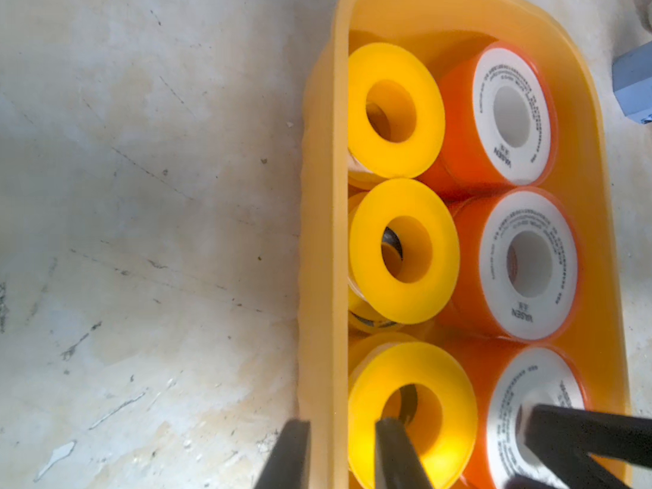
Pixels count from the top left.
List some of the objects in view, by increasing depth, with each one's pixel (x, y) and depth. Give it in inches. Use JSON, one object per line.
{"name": "yellow tape roll", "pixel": [412, 287], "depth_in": 6.3}
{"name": "yellow tape roll", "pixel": [396, 121], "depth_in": 7.4}
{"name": "orange tape roll", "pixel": [517, 280], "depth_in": 7.8}
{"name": "orange tape roll", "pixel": [501, 127], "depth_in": 8.2}

